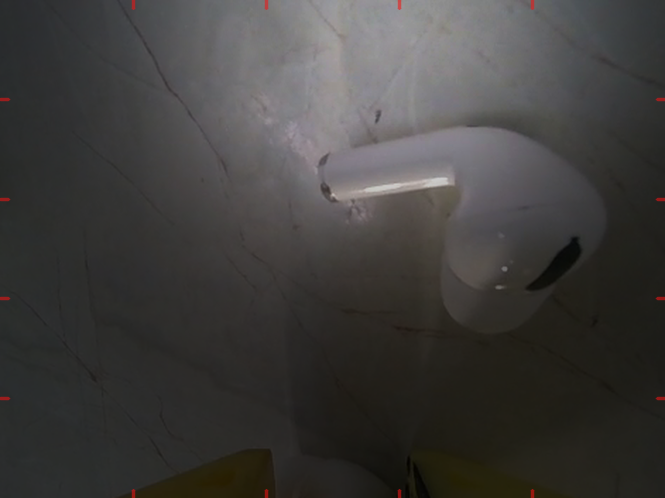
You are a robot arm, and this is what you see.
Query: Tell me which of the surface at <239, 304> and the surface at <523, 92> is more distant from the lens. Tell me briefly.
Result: The surface at <239, 304> is further away.
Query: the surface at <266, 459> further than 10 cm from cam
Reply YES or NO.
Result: NO
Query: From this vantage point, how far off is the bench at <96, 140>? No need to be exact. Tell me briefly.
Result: The depth is 9 cm.
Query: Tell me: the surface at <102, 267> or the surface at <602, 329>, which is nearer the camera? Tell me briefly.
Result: The surface at <602, 329> is nearer.
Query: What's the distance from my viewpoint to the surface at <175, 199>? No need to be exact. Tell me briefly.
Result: Close to 9 cm.
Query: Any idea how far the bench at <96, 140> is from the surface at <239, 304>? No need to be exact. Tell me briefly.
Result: ~4 cm
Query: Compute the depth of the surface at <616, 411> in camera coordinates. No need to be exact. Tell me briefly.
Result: Maybe 7 cm.
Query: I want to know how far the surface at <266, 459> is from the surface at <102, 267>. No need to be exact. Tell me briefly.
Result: I get 5 cm.
